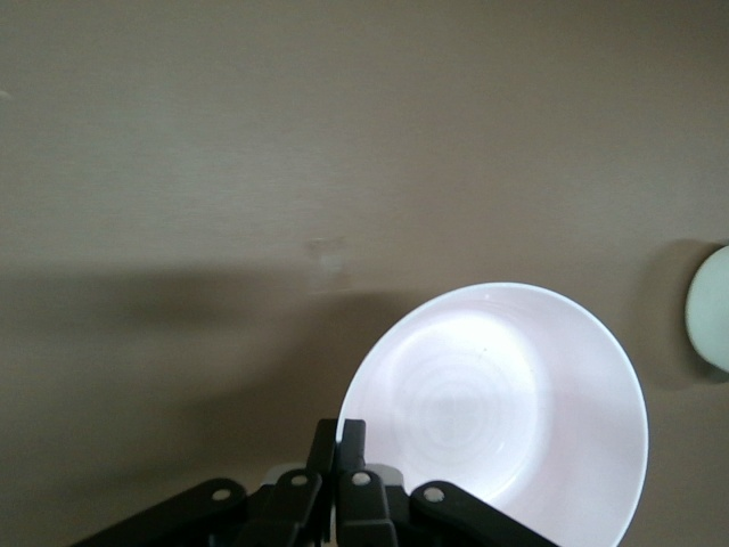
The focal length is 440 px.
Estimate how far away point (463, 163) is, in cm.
26.7
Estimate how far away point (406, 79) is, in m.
0.25
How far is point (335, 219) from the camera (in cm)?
24.3
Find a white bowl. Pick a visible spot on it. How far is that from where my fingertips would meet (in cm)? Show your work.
Where the fingertips would meet: at (340, 445), depth: about 16.4 cm
White bowl: at (499, 392), depth: about 19.6 cm
Ahead = object depth - fingertip depth = 19.6 - 16.4 = 3.2 cm
Right of the fingertips: about 6.9 cm
Down from the fingertips: about -1.1 cm
Distance = sqrt(ahead^2 + right^2 + down^2) = sqrt(3.2^2 + 6.9^2 + (-1.1)^2) = 7.7 cm
